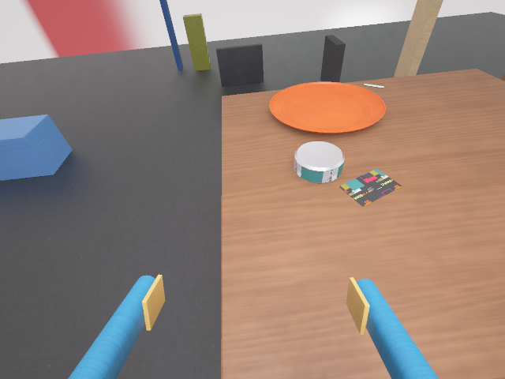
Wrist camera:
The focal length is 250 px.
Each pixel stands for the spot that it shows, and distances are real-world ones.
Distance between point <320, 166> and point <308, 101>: 31 centimetres
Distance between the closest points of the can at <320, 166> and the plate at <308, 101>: 5 centimetres
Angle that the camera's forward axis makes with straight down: 46 degrees
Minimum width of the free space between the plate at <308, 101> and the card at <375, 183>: 10 centimetres
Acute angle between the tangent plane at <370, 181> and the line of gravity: 90 degrees
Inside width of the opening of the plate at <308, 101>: 26 centimetres
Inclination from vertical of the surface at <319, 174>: 1 degree
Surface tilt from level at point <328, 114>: 0 degrees
